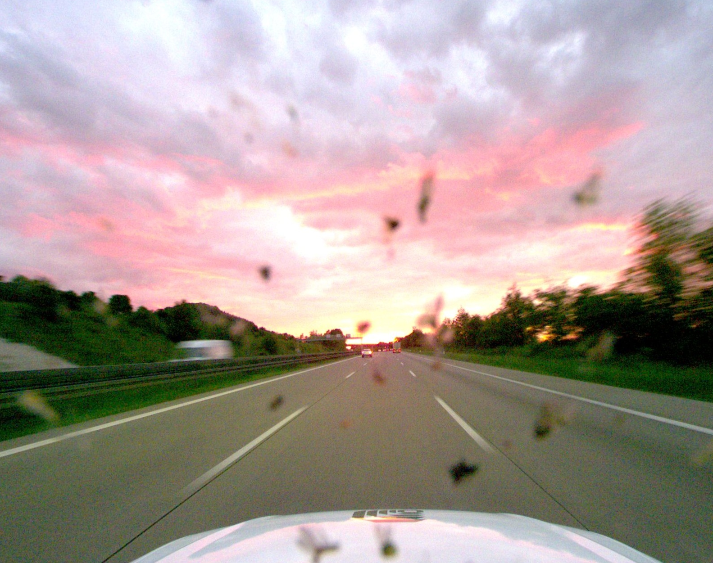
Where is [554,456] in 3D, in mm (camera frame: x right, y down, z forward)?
(2736, 2382, 5601)

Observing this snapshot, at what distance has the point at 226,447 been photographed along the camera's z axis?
675cm

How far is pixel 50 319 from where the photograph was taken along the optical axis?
6124 cm

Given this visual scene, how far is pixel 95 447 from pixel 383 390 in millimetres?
9891

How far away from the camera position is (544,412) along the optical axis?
931cm

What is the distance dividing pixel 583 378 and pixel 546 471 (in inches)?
622

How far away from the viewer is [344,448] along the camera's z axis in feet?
21.2

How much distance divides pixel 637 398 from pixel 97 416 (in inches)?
553

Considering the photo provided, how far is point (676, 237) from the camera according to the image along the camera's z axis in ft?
80.1

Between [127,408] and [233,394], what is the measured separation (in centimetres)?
416

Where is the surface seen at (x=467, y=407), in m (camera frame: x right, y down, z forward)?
(2.84, 3.16, 10.60)

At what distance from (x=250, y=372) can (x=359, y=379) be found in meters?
7.28

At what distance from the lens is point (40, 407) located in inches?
414

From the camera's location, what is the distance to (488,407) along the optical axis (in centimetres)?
1049

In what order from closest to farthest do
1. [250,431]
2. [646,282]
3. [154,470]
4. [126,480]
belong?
[126,480] → [154,470] → [250,431] → [646,282]

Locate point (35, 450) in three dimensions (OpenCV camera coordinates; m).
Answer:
(-5.05, 2.67, 6.90)

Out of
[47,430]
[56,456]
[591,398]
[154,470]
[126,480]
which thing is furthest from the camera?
[591,398]

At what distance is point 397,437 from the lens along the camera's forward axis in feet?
23.3

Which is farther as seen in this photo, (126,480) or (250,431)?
(250,431)

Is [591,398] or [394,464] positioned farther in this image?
[591,398]

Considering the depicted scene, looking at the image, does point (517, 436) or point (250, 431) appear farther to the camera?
point (250, 431)

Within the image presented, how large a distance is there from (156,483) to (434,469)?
3.29 meters

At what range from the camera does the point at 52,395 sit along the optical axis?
9930 millimetres
